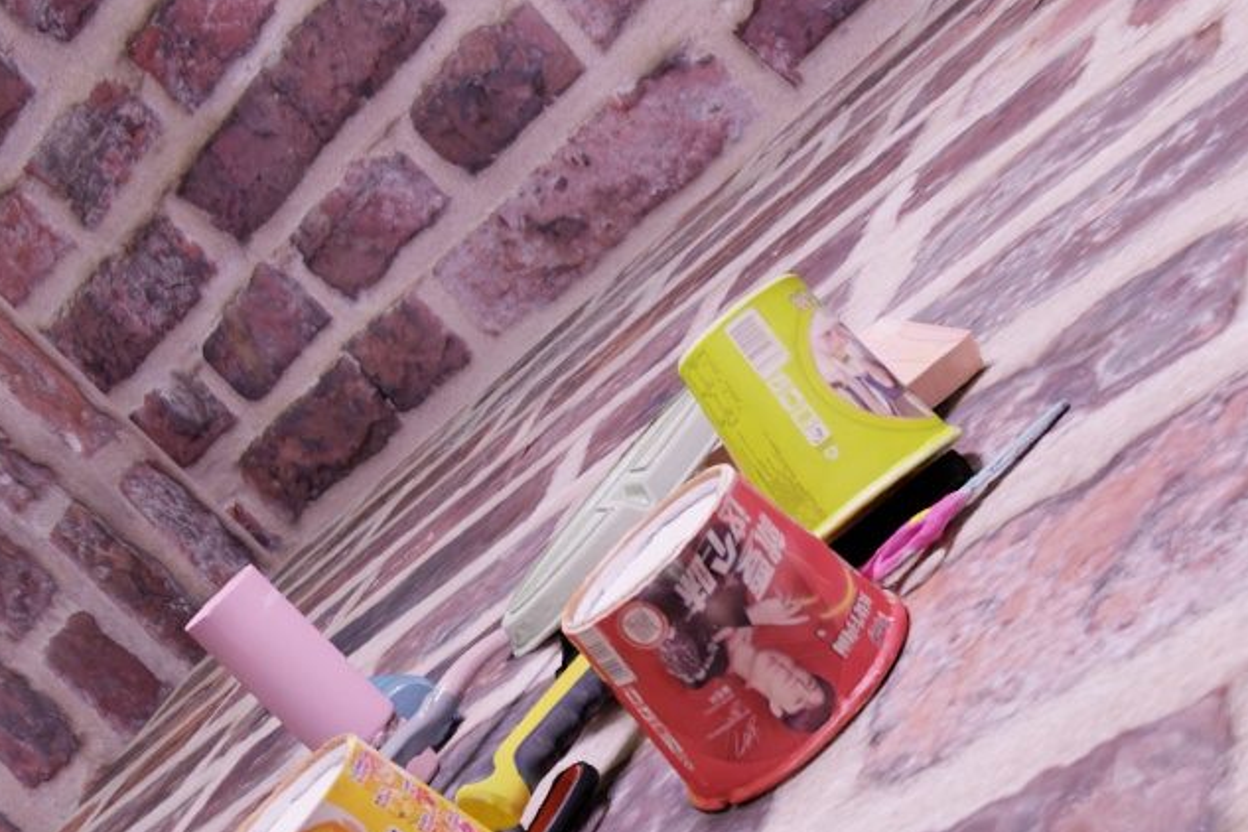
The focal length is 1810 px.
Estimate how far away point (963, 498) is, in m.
0.872
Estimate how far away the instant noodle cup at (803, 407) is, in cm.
94.0
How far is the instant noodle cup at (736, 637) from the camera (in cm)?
83.7
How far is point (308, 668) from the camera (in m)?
1.243
